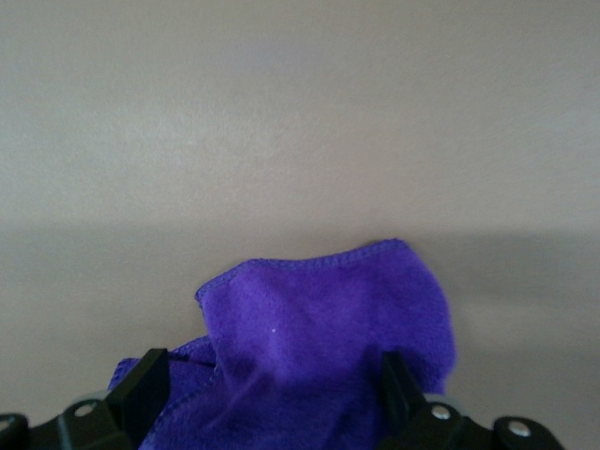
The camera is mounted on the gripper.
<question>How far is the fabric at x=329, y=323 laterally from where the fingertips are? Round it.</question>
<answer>My estimate is 0.02 m right.</answer>
